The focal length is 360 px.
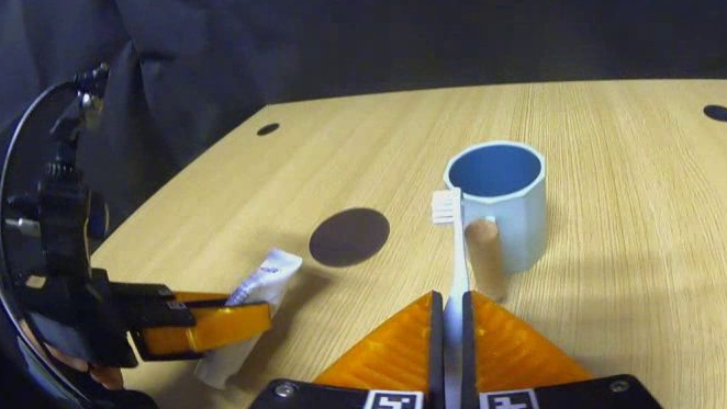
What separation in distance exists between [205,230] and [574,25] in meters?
0.71

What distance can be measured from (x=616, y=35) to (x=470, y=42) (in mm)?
259

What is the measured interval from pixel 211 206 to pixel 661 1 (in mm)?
838

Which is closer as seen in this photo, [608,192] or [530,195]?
[530,195]

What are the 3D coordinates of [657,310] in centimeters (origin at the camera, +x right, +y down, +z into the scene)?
(23.1, 11.8, 20.7)

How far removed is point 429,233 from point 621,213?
212 mm

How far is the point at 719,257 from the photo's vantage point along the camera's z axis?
20.1 cm

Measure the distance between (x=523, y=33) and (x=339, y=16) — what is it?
1.121 ft

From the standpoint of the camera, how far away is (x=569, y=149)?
0.41 m

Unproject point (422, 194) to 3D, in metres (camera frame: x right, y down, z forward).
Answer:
(0.074, -0.014, 0.440)

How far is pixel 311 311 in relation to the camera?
0.35 metres

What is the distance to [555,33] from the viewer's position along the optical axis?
44.7 cm

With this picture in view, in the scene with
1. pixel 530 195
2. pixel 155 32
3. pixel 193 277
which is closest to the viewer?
pixel 530 195

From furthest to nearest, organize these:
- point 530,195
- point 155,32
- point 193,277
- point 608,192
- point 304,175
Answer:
point 155,32
point 304,175
point 193,277
point 608,192
point 530,195

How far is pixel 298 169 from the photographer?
59.0 centimetres

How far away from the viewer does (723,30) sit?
0.863 feet

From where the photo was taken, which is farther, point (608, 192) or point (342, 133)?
point (342, 133)

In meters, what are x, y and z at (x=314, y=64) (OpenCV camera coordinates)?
(-0.119, -0.338, 0.713)

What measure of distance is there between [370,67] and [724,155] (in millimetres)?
656

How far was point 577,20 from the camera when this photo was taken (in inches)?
15.98

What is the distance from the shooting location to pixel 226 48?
2.547ft

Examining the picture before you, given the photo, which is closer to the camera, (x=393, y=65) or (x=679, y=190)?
(x=679, y=190)

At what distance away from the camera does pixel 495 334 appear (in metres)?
0.11
